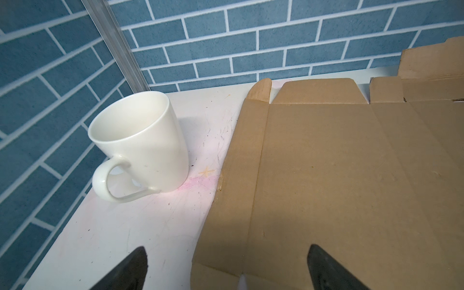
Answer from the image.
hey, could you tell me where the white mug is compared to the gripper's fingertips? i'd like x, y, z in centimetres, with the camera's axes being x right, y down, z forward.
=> -6.8, -5.5, 7.0
